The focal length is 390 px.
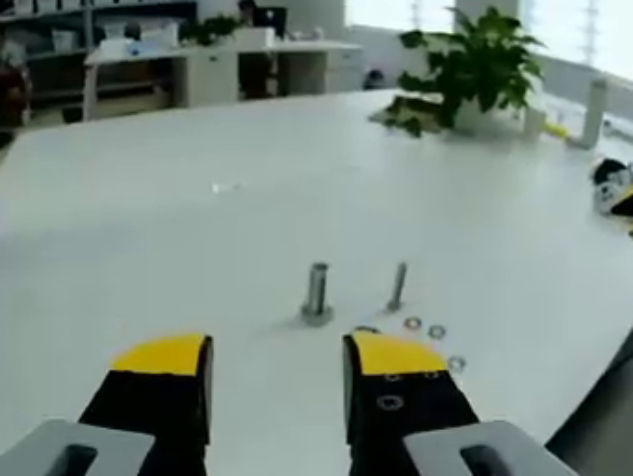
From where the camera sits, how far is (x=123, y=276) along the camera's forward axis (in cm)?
44.1

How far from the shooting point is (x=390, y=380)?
0.302 feet

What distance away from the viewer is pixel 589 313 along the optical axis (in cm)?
41.0

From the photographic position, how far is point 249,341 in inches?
15.01

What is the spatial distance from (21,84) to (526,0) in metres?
4.84

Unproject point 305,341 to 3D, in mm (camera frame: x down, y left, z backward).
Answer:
(104, 9, -387)

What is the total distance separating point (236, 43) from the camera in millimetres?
2955

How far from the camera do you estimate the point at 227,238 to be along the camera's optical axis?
0.54 metres

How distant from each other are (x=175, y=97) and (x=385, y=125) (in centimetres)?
310.1

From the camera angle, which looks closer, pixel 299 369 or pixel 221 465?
pixel 221 465

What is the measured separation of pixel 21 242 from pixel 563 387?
0.71 metres

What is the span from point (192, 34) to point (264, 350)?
3536 mm

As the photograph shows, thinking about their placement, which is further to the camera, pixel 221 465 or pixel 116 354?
pixel 116 354

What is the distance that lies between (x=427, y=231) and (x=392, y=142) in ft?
1.35

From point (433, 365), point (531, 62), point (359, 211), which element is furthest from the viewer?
point (531, 62)

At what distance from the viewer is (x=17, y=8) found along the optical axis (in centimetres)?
337.2

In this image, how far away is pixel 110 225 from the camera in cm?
53.2

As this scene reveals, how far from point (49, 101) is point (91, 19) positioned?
126.2 cm

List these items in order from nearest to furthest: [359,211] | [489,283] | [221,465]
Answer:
[221,465], [489,283], [359,211]

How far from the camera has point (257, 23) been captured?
3483mm

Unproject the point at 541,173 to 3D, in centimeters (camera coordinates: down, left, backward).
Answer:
(-12.3, -52.5, -79.8)

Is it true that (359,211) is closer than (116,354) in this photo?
No

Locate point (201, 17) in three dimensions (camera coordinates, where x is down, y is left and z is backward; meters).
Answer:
(-3.034, 1.579, -4.676)
